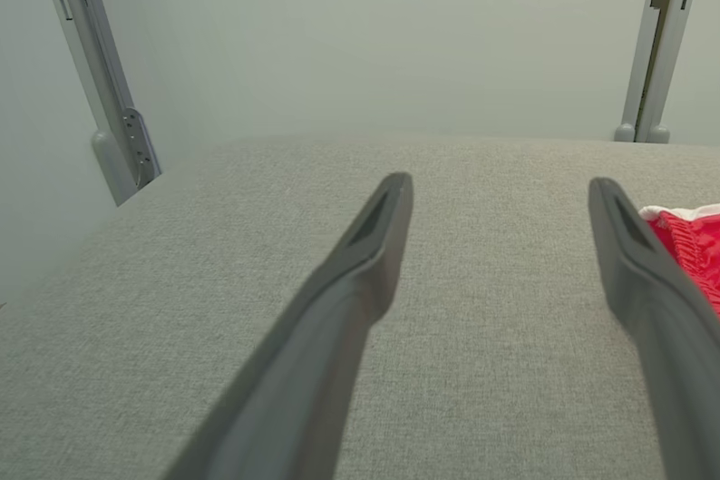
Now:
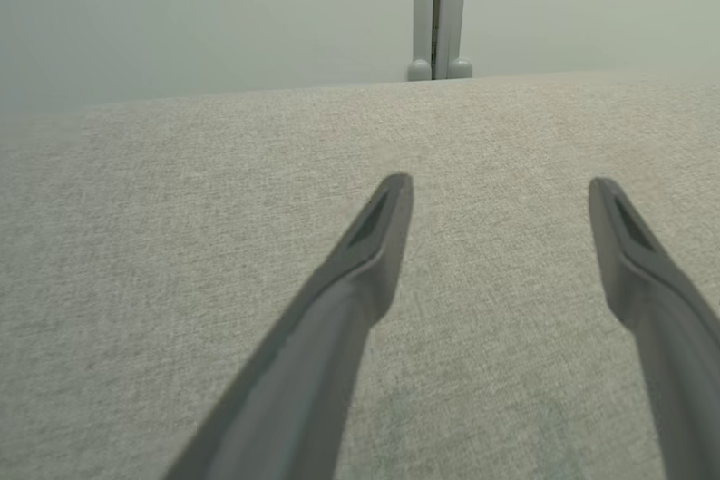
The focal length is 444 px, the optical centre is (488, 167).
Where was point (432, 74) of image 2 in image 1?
[635, 137]
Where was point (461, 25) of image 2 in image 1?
[665, 99]
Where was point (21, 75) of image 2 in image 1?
[367, 108]
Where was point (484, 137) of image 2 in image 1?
[694, 185]
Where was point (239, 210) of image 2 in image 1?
[563, 200]
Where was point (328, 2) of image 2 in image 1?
[565, 76]
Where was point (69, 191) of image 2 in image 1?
[479, 179]
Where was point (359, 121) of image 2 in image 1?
[613, 165]
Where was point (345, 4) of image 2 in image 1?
[576, 78]
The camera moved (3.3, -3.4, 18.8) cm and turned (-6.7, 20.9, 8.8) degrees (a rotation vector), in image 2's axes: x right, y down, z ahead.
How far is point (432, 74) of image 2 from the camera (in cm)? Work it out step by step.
Same point in image 1: (635, 137)
Lens distortion: small
Corrected for the turn = (635, 137) rotated by (6.7, -20.9, -8.8) degrees = (459, 77)
Parallax in x = 459 - 432 = 27 px
Pixels from centre = 459 - 488 = -29 px
Depth = (focal length * move right - pixels from centre * move ahead) / parallax = (444 * 3.3 - (-29) * 18.8) / 27 = (1465.2 - (-545.2)) / 27 = 2010.4 / 27 = 74.5 cm
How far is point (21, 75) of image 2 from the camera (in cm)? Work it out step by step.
Same point in image 1: (367, 108)
Lens distortion: too large to triangulate
Estimated depth ≈ 52.1 cm
